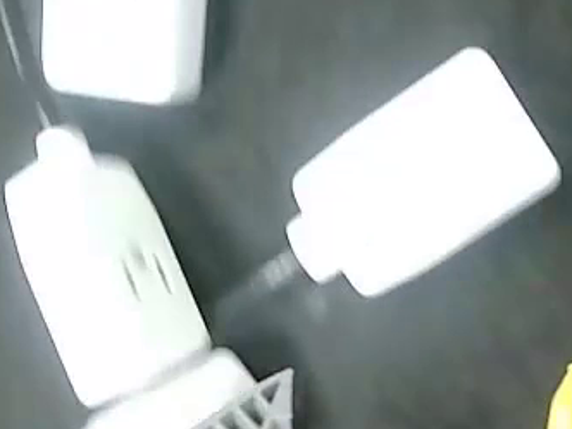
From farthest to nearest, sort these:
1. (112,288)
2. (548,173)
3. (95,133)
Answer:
(95,133) > (112,288) > (548,173)

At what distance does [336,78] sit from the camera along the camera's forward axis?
174 mm

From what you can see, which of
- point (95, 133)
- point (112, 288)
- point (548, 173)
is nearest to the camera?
point (548, 173)

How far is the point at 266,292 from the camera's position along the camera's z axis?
0.618ft

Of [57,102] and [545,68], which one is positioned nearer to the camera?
[545,68]

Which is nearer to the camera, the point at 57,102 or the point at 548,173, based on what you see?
the point at 548,173

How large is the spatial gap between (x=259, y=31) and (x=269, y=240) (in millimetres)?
47

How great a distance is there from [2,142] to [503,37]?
12.3cm

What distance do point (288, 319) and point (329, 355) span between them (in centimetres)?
1.3

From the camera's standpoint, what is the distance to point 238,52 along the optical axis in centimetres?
17.8

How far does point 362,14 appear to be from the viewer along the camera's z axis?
0.170 metres

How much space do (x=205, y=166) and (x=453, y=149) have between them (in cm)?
6.3

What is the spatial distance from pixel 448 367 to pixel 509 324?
18mm

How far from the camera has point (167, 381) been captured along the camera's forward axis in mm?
176

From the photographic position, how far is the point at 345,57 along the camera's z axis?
0.172 meters

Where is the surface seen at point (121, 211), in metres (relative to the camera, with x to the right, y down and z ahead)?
(-0.036, -0.001, 0.178)

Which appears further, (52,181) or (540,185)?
(52,181)

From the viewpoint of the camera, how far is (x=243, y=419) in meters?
0.113

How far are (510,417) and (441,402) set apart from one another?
0.016 meters

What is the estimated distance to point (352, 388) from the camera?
188mm

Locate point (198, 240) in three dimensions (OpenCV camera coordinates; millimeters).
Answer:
(-21, 6, 190)

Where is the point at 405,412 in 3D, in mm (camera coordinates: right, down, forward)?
(29, 48, 185)

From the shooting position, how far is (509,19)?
6.38 inches
